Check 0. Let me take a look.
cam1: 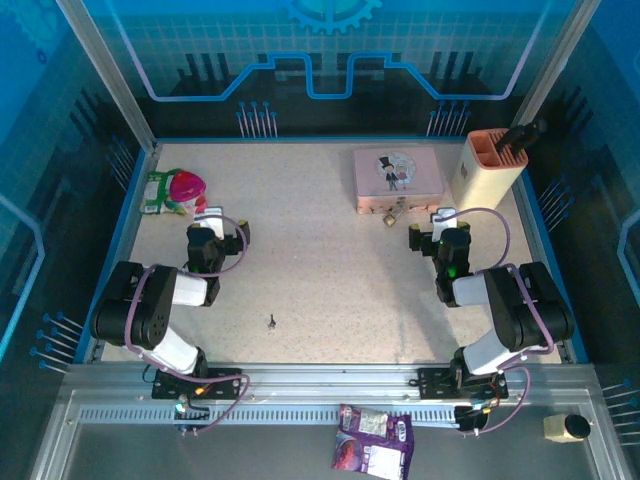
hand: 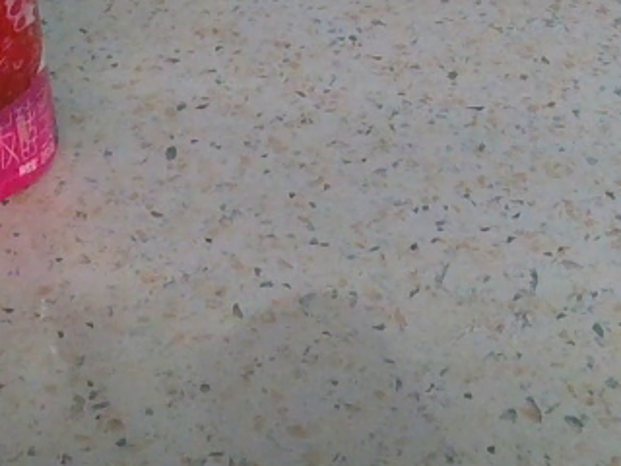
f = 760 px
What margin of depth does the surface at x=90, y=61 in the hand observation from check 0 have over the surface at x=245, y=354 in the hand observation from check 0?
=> About 6.2 cm
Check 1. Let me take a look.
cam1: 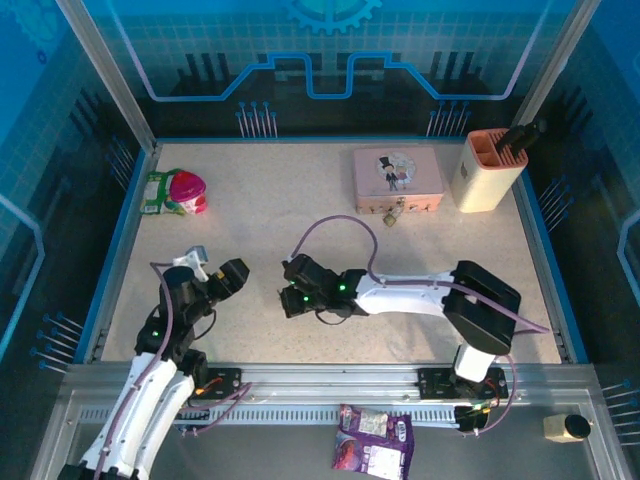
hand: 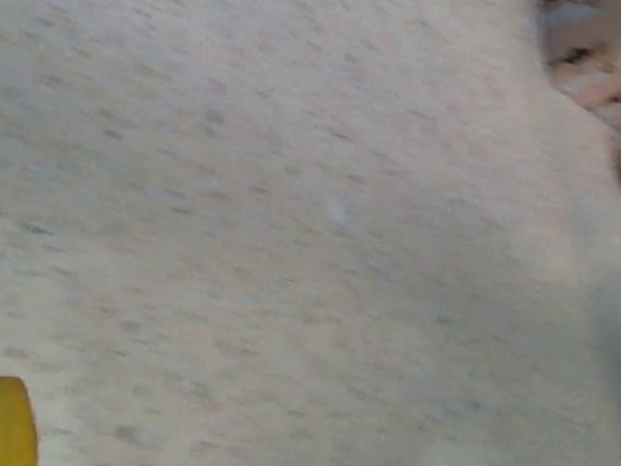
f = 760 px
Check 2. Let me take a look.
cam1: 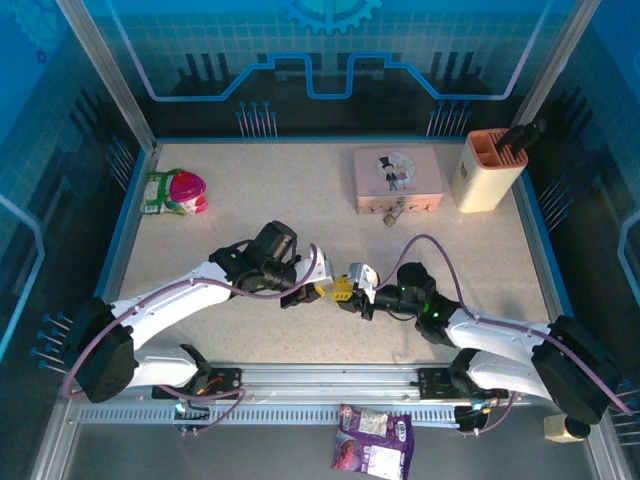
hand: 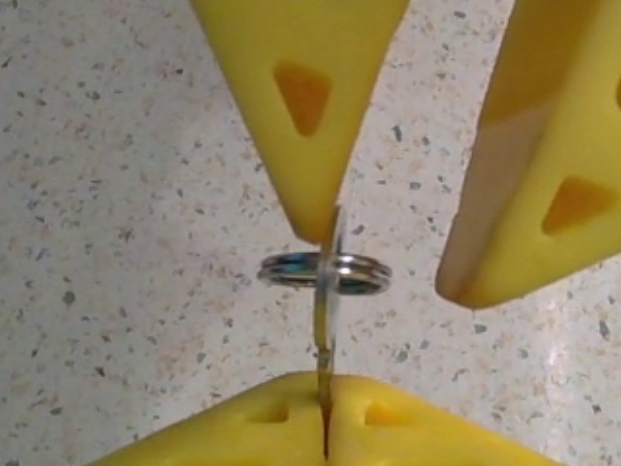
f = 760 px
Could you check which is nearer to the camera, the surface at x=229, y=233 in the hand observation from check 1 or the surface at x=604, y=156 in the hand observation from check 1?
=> The surface at x=229, y=233 in the hand observation from check 1
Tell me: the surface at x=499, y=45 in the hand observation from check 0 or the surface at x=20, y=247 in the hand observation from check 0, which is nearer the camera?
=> The surface at x=20, y=247 in the hand observation from check 0
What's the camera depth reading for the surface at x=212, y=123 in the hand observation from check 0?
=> About 23.2 cm
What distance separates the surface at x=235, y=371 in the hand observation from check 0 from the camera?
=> About 18.3 cm
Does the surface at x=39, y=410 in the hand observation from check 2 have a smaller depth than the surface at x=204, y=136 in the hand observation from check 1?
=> Yep
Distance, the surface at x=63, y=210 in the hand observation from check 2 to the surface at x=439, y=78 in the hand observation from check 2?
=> About 12.5 cm
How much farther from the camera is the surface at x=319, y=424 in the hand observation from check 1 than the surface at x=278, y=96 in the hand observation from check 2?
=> 20.2 cm
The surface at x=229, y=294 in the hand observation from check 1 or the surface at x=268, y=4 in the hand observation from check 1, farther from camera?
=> The surface at x=268, y=4 in the hand observation from check 1
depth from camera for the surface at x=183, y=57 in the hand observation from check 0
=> About 25.0 cm
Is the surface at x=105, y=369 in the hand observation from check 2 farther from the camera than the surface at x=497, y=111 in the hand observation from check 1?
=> Nope
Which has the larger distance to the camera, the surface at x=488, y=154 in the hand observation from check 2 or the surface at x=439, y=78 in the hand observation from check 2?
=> The surface at x=439, y=78 in the hand observation from check 2
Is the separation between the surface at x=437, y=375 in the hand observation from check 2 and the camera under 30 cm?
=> Yep
